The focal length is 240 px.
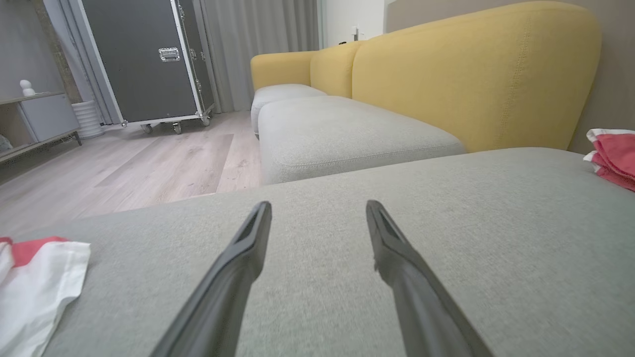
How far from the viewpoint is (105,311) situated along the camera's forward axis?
18.5cm

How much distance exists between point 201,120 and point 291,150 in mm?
2544

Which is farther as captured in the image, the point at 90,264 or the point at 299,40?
the point at 299,40

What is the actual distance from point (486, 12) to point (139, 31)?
2.43 m

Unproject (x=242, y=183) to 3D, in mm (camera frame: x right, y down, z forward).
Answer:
(-399, -36, 1285)

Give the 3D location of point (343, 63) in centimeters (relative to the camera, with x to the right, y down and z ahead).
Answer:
(17.0, -85.2, 162.4)

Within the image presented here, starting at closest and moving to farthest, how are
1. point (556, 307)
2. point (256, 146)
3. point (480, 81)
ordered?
point (556, 307), point (480, 81), point (256, 146)

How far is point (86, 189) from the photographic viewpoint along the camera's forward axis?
1.32 m

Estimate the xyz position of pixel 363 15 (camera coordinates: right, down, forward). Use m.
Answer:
(0.368, -1.396, 1.902)

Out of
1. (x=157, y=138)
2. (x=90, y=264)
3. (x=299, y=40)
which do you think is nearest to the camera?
(x=90, y=264)

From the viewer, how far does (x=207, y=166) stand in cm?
153.9

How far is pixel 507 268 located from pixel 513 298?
3.0 cm

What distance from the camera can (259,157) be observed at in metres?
1.63

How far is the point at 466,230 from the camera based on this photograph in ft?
0.80

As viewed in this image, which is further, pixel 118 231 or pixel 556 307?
pixel 118 231

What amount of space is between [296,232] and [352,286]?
0.291 feet

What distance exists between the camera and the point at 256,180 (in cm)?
130.1

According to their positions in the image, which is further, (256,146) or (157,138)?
(157,138)

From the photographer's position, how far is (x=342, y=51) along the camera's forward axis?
5.441ft

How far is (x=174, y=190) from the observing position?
125.1 centimetres

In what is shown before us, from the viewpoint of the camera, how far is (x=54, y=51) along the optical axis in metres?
2.13

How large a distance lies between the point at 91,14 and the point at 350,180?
2656mm

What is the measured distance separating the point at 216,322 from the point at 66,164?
8.223 feet
